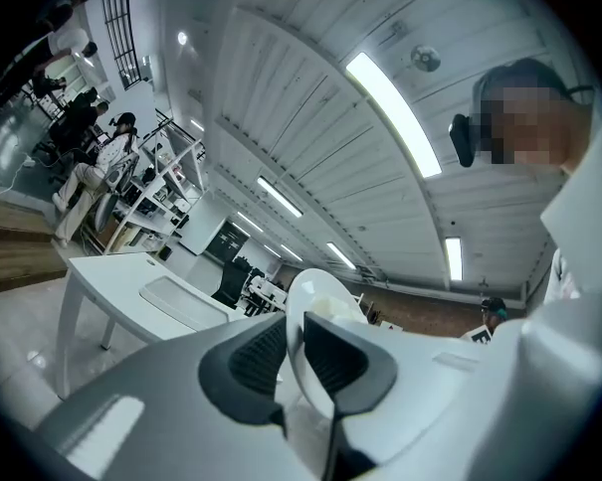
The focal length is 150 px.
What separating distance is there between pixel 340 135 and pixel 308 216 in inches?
86.45

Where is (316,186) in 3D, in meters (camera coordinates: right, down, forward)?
(0.289, -0.976, 2.607)

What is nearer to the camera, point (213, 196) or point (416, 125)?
point (416, 125)

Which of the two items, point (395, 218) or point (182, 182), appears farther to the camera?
point (182, 182)

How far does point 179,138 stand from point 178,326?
2238 millimetres

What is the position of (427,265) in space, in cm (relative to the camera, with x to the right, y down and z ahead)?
(264.7, 52.8, 261.4)

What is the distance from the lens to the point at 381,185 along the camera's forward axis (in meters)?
1.870

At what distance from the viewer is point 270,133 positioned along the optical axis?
2.041 meters

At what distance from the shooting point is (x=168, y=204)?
2104 millimetres

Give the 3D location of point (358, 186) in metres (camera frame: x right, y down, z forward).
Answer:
(0.867, -0.812, 2.110)

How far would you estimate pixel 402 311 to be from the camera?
3.179 metres

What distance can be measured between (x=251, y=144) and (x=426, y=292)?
4832mm

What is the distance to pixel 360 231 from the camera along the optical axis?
3032 millimetres

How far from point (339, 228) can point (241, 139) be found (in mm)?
2619

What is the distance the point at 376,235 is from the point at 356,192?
3.567ft

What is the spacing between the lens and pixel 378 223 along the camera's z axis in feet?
8.303

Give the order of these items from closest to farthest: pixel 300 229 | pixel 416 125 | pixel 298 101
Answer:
pixel 416 125, pixel 298 101, pixel 300 229

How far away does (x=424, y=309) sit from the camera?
2.804m

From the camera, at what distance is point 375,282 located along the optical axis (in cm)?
401.4

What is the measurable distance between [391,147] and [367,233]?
6.407ft

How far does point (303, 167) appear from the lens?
236.1 centimetres

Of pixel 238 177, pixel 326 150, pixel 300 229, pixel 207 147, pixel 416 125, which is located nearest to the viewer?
pixel 416 125
